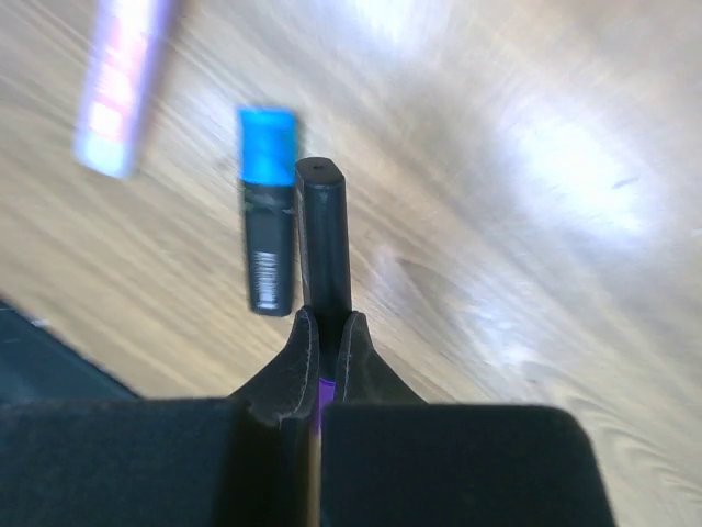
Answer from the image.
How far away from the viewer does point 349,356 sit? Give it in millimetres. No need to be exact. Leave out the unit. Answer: 102
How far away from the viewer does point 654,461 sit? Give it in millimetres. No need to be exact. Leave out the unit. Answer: 250
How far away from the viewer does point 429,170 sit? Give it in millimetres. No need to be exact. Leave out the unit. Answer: 204
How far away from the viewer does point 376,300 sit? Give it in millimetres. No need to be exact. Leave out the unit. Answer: 233
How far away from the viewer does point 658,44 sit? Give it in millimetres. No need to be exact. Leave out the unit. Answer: 175
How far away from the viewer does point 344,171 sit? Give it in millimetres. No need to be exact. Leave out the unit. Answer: 209
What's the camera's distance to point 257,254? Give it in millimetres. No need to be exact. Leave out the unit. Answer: 216
